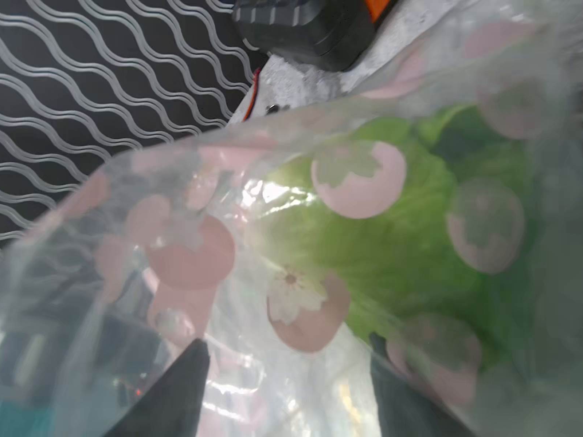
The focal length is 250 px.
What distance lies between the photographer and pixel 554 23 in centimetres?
15.1

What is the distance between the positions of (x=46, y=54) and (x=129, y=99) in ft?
0.34

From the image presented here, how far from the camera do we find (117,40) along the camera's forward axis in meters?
0.37

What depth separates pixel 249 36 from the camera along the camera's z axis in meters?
0.37

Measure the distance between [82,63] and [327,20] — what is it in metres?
0.38

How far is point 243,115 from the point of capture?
1.313 ft

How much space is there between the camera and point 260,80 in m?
0.40

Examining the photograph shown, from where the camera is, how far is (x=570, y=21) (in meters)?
0.15

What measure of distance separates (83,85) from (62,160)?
12.8cm

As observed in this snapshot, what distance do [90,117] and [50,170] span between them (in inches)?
4.47

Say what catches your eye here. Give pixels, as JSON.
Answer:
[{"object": "zip-top bag", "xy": [216, 211]}, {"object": "bagged cabbage", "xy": [387, 235]}]

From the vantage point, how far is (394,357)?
8.4cm

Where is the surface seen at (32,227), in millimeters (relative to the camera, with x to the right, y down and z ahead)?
(-479, 15, 453)

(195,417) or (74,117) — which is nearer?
(195,417)

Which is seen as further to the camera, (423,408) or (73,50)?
(73,50)

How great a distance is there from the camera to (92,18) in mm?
342

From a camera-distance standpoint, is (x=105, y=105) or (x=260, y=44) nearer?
(x=260, y=44)

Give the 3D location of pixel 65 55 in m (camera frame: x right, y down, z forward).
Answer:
(-0.328, -0.221, 0.350)
